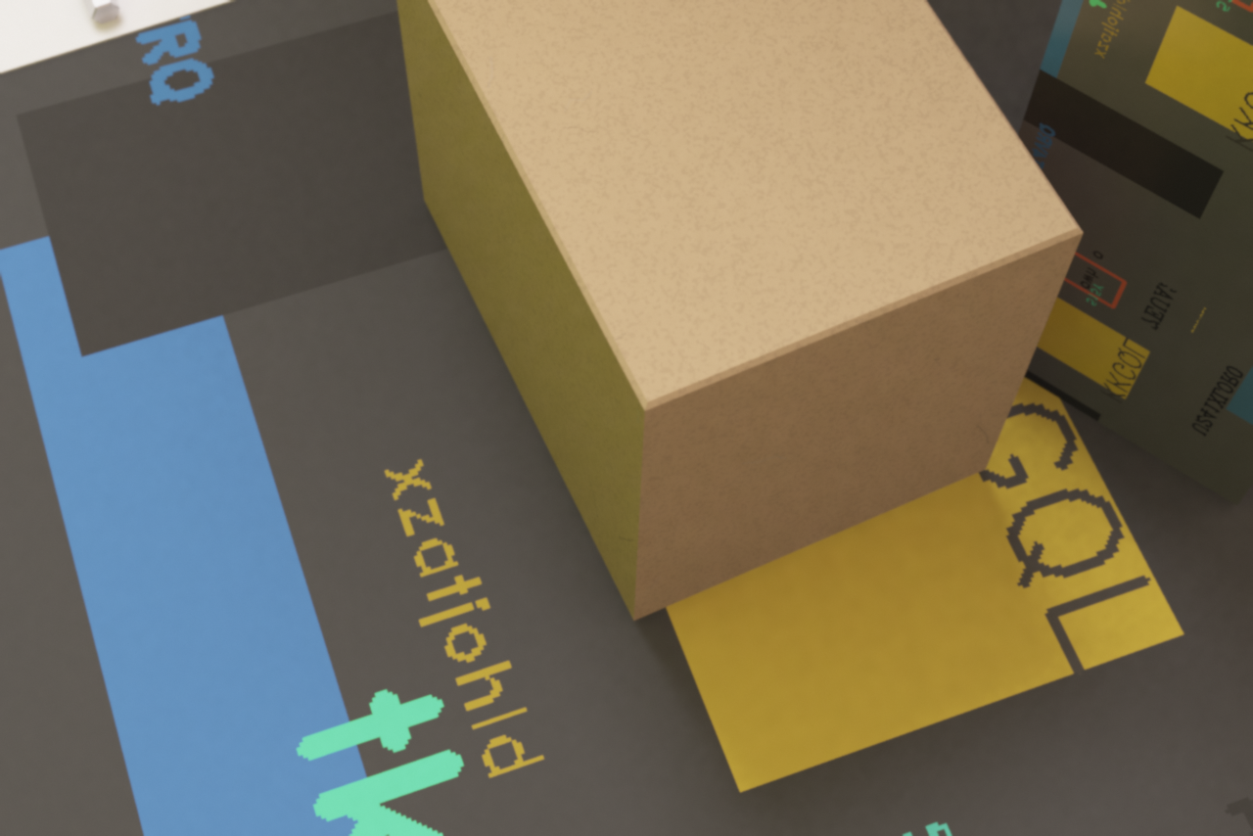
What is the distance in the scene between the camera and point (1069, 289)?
34.6 cm

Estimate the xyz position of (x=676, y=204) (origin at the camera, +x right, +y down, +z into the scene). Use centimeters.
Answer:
(0.8, -3.3, 29.5)

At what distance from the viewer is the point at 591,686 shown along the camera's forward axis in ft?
1.140

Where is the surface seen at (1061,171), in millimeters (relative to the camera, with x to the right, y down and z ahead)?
(73, -41, 323)

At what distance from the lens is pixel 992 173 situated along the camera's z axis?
0.299 metres

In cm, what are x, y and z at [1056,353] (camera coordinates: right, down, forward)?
(8.1, -1.2, 36.4)

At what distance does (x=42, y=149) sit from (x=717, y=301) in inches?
7.04

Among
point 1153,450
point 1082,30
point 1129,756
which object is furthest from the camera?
point 1153,450

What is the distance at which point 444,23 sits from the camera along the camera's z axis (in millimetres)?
311

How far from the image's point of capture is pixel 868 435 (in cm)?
32.6

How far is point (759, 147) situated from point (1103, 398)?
10.3cm

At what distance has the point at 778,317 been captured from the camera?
28.6cm

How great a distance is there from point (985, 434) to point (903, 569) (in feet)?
0.097

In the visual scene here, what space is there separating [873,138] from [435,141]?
0.303 feet

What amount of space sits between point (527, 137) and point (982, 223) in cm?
7.1

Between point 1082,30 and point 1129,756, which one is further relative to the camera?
point 1129,756

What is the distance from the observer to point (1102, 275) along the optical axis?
0.337 m

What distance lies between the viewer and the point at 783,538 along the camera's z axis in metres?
0.351

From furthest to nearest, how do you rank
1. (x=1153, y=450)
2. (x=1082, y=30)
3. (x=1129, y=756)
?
(x=1153, y=450), (x=1129, y=756), (x=1082, y=30)

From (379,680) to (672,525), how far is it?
0.213 feet

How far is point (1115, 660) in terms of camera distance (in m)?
0.351

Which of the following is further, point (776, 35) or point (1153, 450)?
point (1153, 450)
